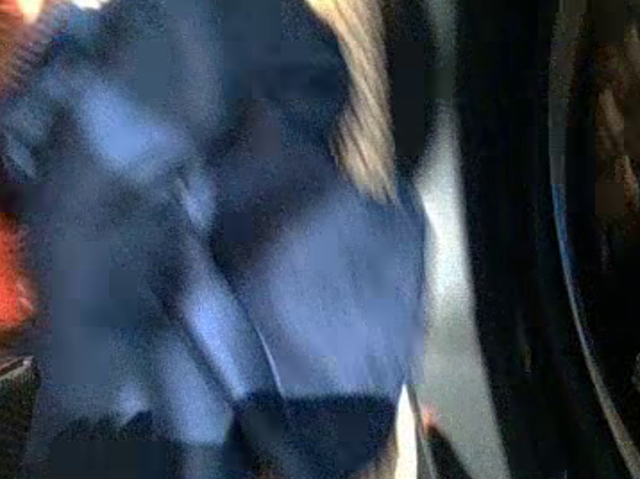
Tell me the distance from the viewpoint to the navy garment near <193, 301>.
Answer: 19.9 cm
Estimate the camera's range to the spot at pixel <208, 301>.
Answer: 19.9 cm
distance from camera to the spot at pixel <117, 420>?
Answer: 19.5 cm
